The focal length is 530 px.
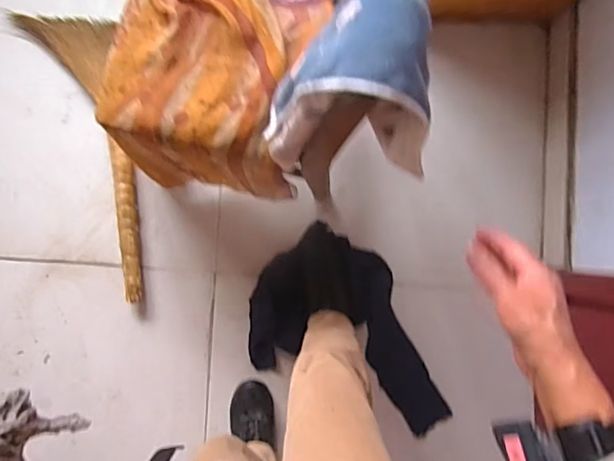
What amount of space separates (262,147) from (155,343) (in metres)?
0.664

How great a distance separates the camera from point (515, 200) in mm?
1367

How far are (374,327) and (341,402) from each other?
0.571 meters

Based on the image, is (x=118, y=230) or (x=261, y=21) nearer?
(x=261, y=21)

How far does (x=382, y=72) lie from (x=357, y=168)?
802mm

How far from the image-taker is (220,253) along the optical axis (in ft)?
4.224

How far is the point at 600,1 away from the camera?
3.835 feet

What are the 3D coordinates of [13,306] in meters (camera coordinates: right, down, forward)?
(-0.722, 0.188, 1.243)

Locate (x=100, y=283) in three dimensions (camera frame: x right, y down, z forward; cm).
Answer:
(-51.2, 13.1, 127.4)

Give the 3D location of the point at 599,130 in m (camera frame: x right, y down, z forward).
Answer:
(0.599, -0.207, 1.155)

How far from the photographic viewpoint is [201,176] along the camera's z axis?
1.080m

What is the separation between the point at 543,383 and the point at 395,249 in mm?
828

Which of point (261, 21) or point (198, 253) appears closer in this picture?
point (261, 21)

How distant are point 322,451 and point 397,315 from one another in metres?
0.669

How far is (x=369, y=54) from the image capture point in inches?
18.07

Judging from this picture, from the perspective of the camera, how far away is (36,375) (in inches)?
49.57

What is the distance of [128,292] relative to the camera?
4.041 ft

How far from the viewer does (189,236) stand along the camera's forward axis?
1286 mm

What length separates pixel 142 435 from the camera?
129.1 cm

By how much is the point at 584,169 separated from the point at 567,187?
0.193ft
